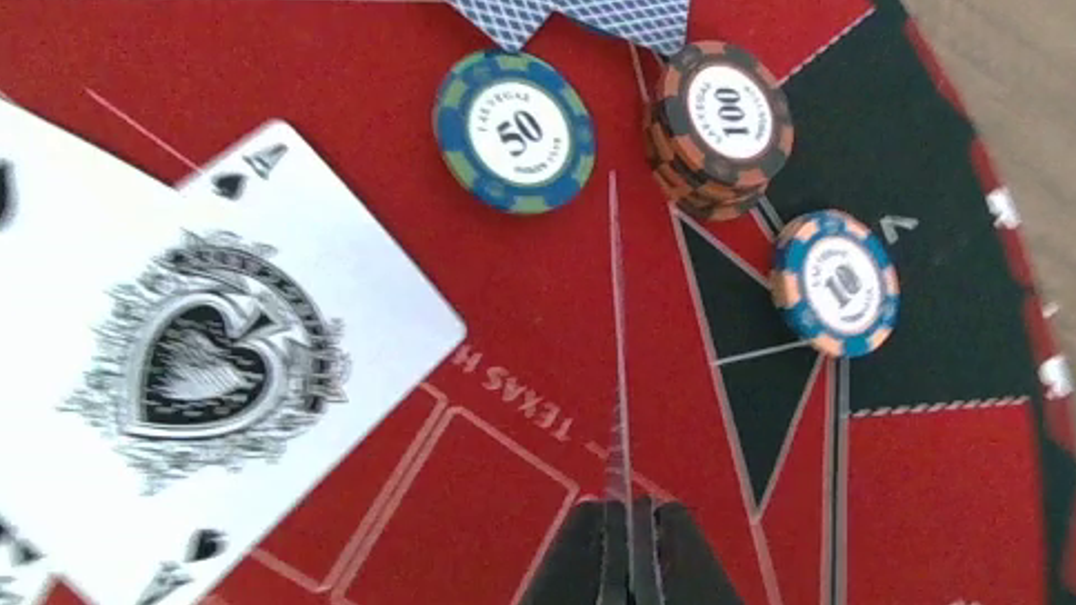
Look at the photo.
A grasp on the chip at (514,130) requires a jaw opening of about 4.2cm.
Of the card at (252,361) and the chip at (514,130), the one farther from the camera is the chip.
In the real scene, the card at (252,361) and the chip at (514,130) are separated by 7.9cm, point to point.
